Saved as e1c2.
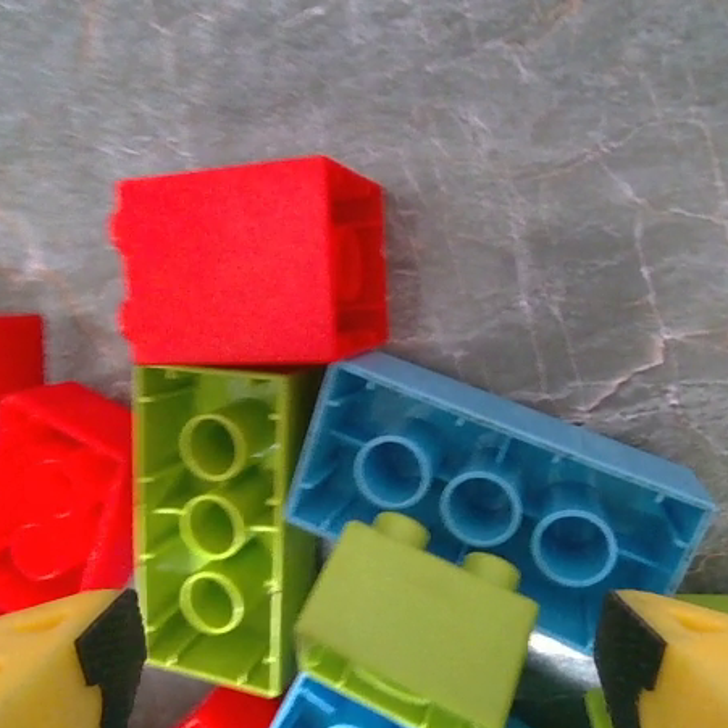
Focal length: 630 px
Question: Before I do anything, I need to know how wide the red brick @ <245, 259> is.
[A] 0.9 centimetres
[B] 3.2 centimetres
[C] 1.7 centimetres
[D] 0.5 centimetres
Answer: B

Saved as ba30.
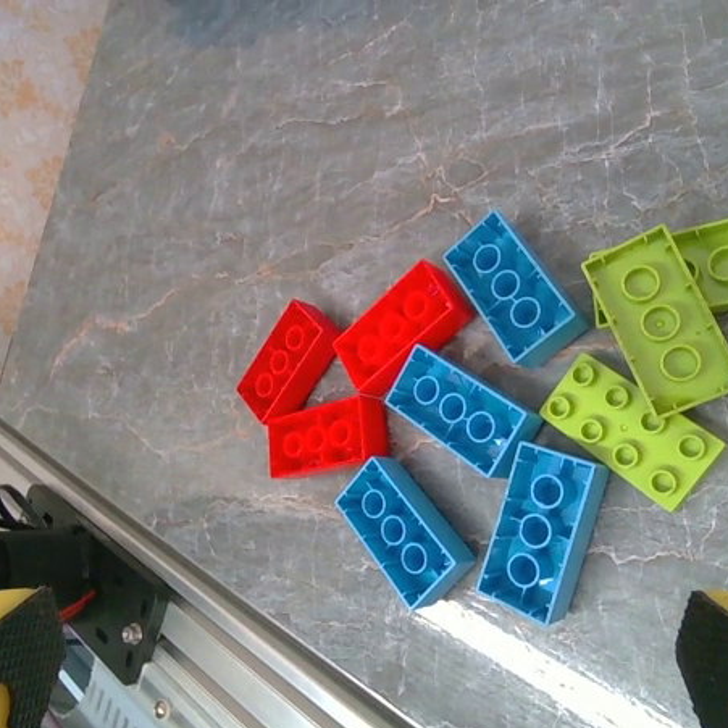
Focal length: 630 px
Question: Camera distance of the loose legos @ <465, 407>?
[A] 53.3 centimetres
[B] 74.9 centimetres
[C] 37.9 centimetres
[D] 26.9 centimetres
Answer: D

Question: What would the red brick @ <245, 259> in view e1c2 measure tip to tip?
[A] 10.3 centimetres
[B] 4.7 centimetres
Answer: B

